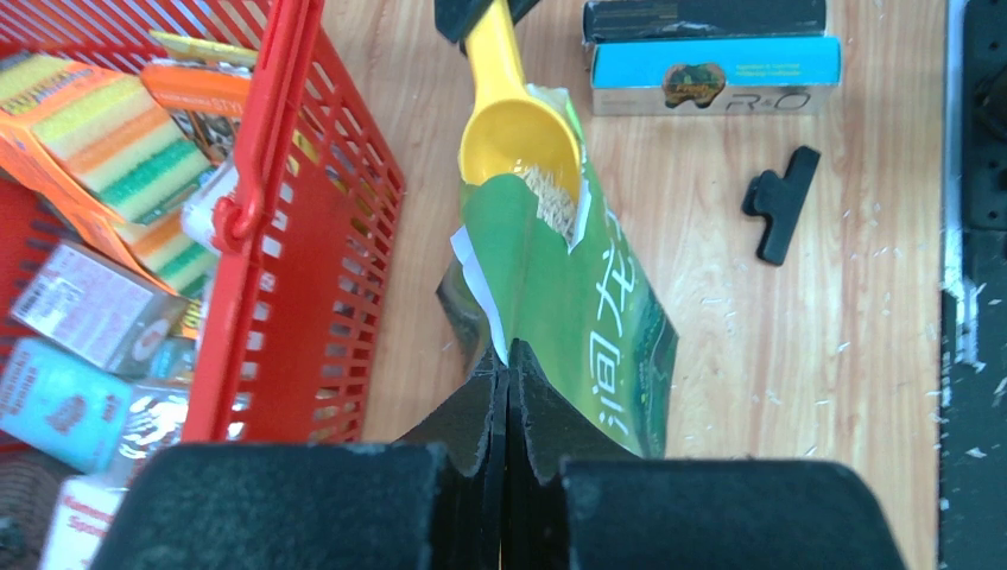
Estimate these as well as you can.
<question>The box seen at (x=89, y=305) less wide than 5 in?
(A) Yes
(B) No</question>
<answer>A</answer>
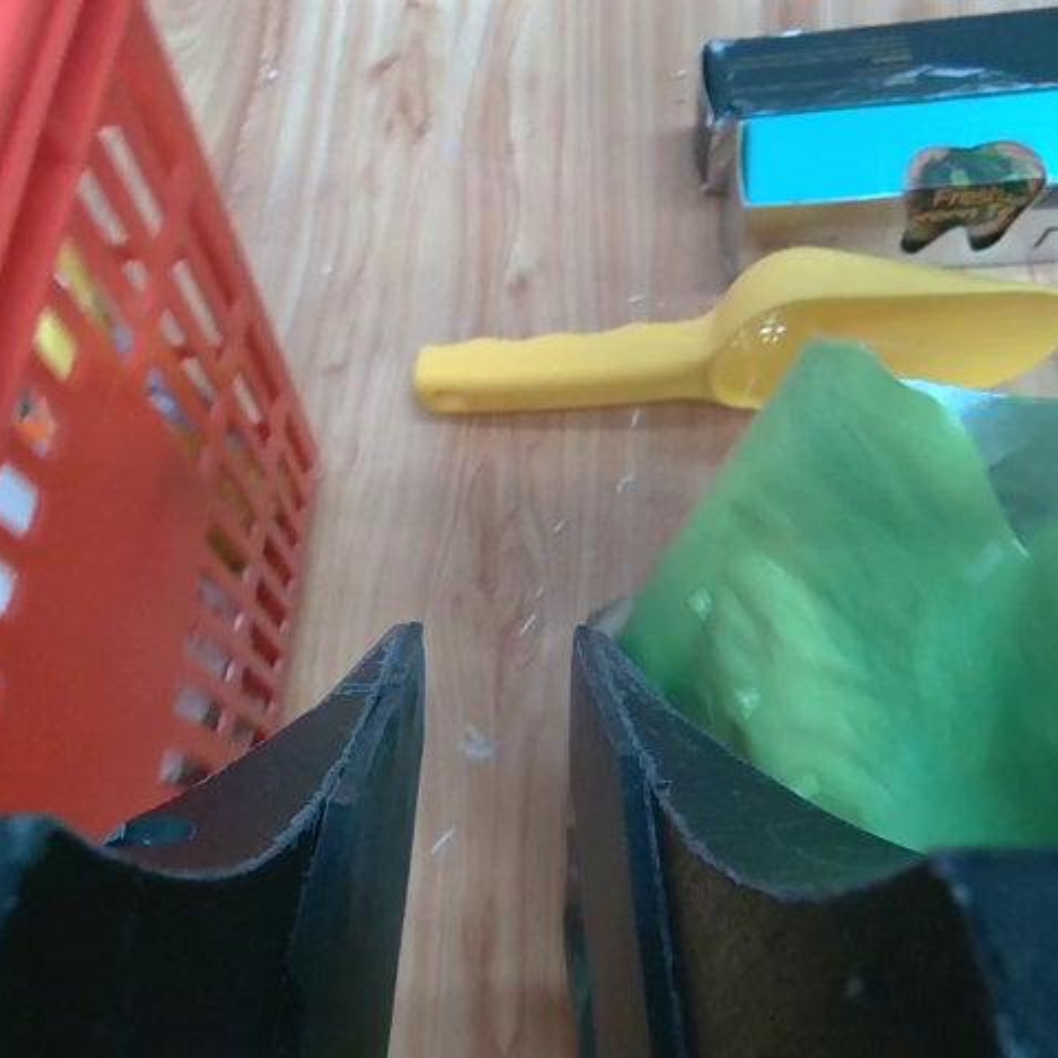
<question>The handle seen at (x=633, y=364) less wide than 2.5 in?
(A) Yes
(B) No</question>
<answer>A</answer>
